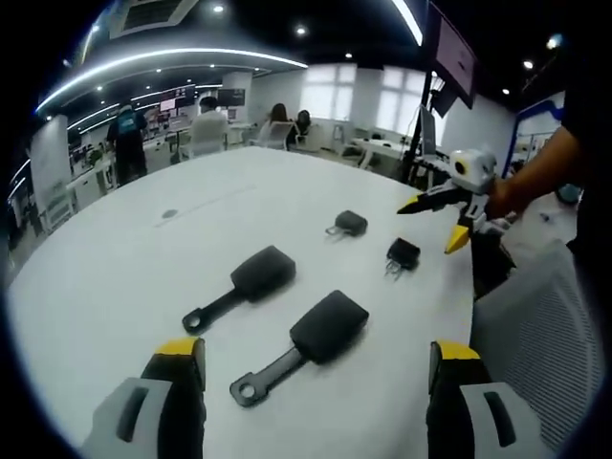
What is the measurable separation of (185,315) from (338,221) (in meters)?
0.294

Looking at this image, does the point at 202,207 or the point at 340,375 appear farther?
the point at 202,207

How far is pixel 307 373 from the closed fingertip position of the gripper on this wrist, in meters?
0.082

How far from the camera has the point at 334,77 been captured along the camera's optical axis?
142.92 inches

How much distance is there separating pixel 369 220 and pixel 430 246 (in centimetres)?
14.5

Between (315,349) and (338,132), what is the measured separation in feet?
15.036

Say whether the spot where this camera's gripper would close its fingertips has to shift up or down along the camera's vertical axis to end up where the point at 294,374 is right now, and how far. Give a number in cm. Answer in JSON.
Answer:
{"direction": "down", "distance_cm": 6.3}

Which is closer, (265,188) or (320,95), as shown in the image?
(265,188)

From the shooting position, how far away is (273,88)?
4.364 meters

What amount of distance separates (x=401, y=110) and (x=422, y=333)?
4.698 m

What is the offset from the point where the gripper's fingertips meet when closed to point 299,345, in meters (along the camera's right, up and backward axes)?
(-0.017, -0.037, -0.063)

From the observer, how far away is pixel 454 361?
0.066 m

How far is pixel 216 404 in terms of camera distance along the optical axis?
0.412 feet

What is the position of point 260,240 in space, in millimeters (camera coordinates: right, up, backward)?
(-88, 9, -326)

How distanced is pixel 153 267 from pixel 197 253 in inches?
3.10

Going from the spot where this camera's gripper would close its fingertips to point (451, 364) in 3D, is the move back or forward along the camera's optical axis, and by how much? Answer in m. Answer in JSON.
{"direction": "back", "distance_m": 0.050}

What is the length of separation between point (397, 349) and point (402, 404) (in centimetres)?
6.6

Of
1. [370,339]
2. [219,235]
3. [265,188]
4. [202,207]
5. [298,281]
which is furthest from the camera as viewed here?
[265,188]

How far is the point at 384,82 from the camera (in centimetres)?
320.0

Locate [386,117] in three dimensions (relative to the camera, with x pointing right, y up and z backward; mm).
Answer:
(1587, 2814, -3583)

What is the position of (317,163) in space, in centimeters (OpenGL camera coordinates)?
(1.6, 35.2, -81.2)

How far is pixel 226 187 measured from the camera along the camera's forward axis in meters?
0.499

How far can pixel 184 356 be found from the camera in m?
0.070

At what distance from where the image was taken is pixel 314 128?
12.571 feet

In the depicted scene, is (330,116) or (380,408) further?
(330,116)

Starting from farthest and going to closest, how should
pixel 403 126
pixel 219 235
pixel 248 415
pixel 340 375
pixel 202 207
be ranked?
pixel 403 126 → pixel 202 207 → pixel 219 235 → pixel 340 375 → pixel 248 415

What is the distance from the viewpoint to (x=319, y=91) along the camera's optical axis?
155.49 inches
